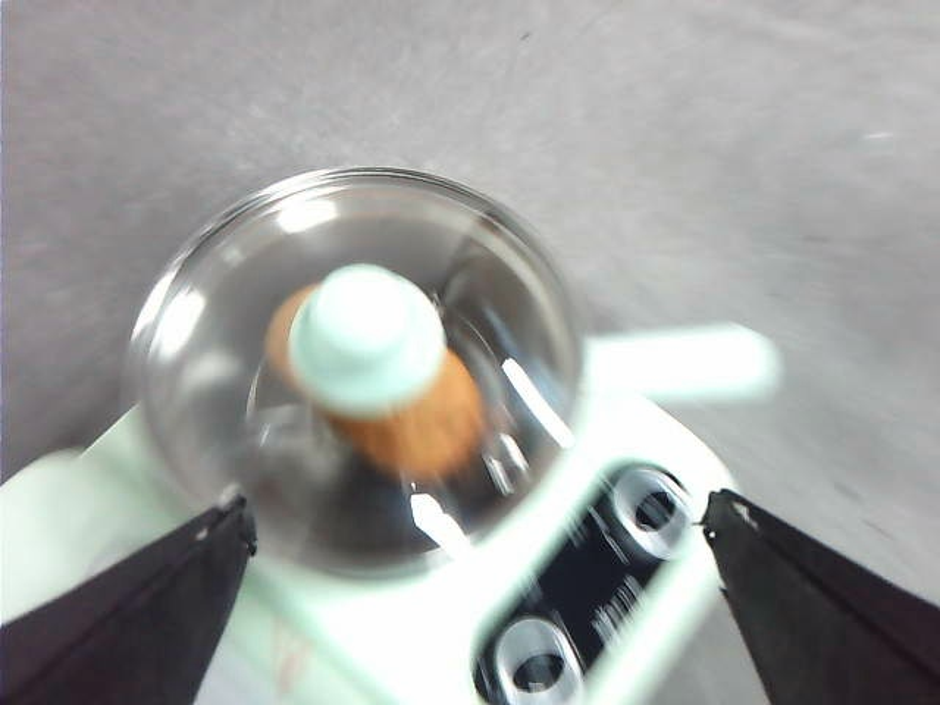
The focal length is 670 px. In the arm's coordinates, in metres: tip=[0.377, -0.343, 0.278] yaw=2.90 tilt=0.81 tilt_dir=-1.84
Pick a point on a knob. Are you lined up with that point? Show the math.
Knob: at (369, 338)
Where the gripper would land if lowered straight down: (475, 607)
Gap right in the picture ≈ -0.033 m
Gap up in the picture ≈ 0.065 m
Picture right, in the arm's axes = (cos(yaw), sin(yaw)) = (cos(2.90), sin(2.90)) = (-0.971, 0.239)
Picture up, in the arm's axes = (-sin(yaw), cos(yaw)) = (-0.239, -0.971)
Move = gap right * picture right + gap up * picture up = -0.033 * (-0.971, 0.239) + 0.065 * (-0.239, -0.971) = (0.017, -0.071) m
Goal = tip + move = (0.377, -0.343) + (0.017, -0.071) = (0.394, -0.414) m
Distance to move = sqrt(0.017^2 + (-0.071)^2) = 0.073 m
Lined up (within 0.02 m)? 0.073 >= 0.02, so no
